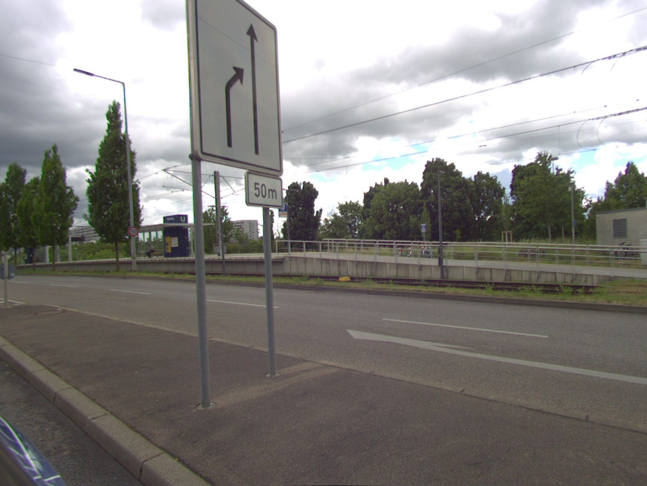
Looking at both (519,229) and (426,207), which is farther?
(426,207)

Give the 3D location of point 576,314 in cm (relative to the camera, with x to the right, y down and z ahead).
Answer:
(510, 140, 791)

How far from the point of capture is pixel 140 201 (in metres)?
27.4

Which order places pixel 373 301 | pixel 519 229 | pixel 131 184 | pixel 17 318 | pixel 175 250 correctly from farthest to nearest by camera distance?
pixel 519 229, pixel 175 250, pixel 131 184, pixel 373 301, pixel 17 318

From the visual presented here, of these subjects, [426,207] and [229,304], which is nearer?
[229,304]

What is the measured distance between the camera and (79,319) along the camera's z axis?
8.43 m

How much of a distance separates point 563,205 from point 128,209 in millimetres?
30169

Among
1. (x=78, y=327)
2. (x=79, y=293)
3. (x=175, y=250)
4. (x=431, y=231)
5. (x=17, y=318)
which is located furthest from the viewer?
(x=431, y=231)

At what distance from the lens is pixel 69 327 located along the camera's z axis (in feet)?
24.2

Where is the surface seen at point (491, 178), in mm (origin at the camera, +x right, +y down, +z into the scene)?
(19912, -7371, 46913)

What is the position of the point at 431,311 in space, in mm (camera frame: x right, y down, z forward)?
(2440, 1486, 8983)

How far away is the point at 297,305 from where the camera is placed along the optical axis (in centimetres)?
1035

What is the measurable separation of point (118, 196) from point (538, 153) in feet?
97.7

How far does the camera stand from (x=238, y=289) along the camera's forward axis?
595 inches

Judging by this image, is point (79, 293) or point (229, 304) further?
point (79, 293)

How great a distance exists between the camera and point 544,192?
95.1ft

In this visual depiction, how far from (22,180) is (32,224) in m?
7.44

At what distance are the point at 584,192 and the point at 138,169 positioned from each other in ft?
114

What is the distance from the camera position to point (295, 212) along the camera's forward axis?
57.8 meters

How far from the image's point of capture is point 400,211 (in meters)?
42.8

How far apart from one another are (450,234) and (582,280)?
3081 cm

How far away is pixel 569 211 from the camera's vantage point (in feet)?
91.6

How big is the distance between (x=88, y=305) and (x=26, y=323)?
13.0ft
